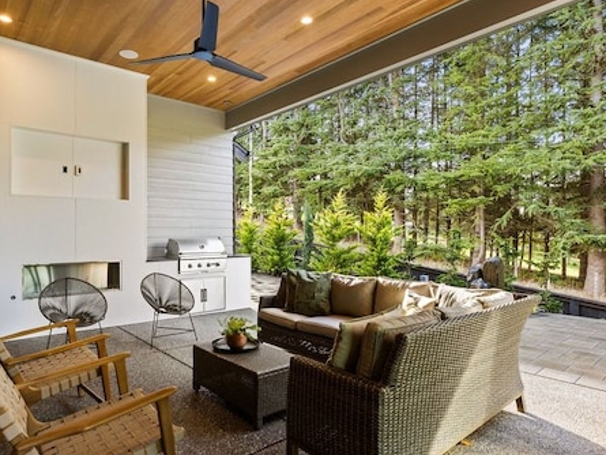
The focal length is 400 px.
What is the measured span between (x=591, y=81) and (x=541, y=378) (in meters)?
6.81

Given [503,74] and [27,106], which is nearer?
[27,106]

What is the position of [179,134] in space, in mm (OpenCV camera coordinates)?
(-2029, -1506, 6371)

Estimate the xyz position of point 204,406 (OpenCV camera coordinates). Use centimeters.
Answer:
(-70, 127, 272)

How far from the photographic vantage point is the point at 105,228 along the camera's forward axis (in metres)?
4.92

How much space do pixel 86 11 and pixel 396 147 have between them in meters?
7.68

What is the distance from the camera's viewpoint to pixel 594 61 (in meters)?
7.97

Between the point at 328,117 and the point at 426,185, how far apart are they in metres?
4.07

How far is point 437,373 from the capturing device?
1.94 metres

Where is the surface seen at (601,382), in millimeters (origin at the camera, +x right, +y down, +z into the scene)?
(2483, 1304, 3489)

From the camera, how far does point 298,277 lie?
423 cm

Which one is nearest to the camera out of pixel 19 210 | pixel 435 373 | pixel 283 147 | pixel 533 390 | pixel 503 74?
pixel 435 373

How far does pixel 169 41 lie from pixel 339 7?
1.89 m

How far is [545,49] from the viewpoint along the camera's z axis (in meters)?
8.42

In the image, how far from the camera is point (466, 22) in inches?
150

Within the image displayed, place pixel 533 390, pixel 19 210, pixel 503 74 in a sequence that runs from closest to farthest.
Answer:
1. pixel 533 390
2. pixel 19 210
3. pixel 503 74

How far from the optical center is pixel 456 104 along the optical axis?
9.53 meters

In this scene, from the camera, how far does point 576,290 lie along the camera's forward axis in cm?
801

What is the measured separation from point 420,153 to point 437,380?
840 centimetres

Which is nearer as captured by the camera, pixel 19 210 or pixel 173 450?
pixel 173 450

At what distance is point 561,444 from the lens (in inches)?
95.1

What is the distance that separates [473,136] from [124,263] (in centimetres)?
748

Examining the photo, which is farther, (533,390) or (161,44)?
(161,44)
